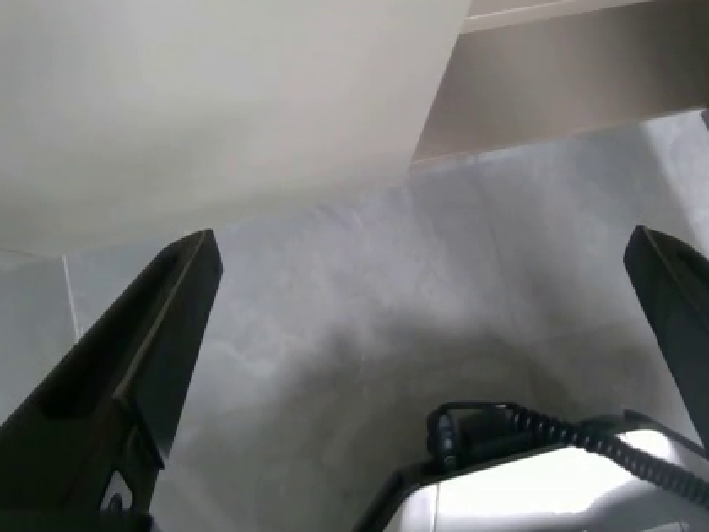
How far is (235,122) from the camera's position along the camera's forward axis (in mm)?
326

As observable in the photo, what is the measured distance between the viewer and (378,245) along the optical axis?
2.279ft

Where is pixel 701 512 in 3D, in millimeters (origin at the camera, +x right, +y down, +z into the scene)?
(308, 219, 461)

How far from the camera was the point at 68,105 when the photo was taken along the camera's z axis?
0.264m

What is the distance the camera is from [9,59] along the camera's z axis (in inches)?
8.57

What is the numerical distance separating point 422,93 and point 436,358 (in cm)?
41.6

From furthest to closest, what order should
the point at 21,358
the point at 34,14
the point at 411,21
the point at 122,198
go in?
the point at 21,358, the point at 122,198, the point at 411,21, the point at 34,14

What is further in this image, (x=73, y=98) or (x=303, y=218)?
(x=303, y=218)

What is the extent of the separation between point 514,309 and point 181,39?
56.8cm

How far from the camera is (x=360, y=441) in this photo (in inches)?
26.92

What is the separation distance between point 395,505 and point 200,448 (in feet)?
1.032

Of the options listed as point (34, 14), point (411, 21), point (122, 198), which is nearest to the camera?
point (34, 14)

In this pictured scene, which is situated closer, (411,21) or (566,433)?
(411,21)

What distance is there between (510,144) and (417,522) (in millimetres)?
394

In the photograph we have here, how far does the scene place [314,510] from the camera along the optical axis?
67.7cm

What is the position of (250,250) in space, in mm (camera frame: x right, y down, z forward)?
(-128, -18, 684)

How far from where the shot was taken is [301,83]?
0.293 meters

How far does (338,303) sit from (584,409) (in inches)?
13.92

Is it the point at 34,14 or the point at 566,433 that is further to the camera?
the point at 566,433

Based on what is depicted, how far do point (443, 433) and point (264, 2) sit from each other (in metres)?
0.394

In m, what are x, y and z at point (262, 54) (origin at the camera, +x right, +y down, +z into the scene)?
(-0.042, -0.097, 0.255)

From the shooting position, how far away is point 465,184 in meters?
0.705

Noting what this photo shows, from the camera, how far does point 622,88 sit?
1.966 ft
